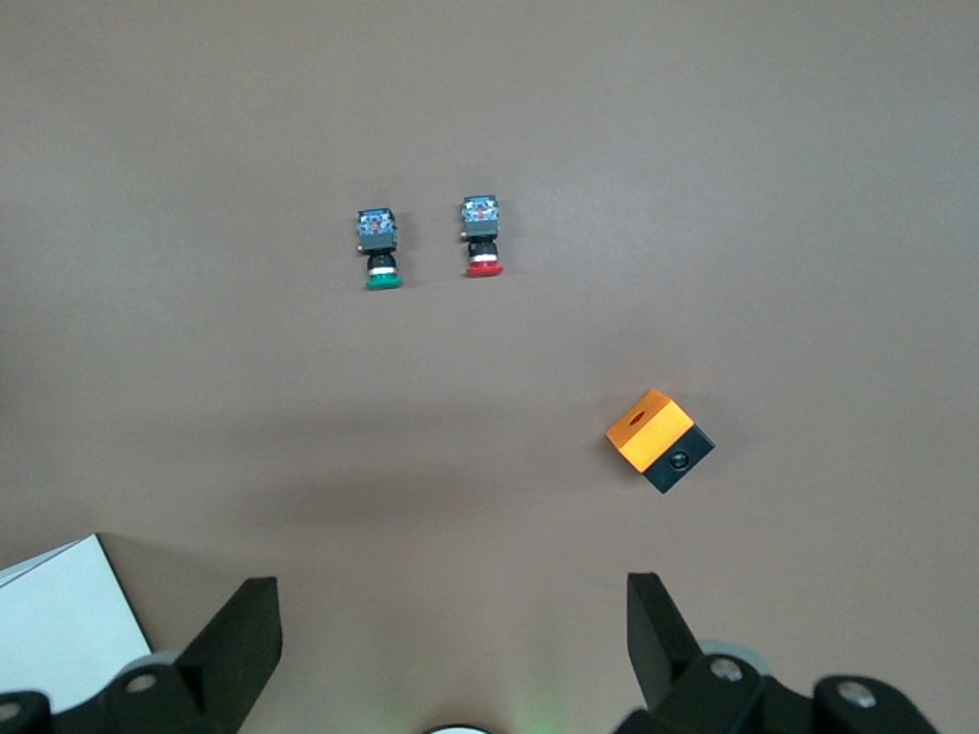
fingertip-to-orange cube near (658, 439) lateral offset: 17.6 cm to the right
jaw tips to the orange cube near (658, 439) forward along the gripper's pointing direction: 40.8 cm
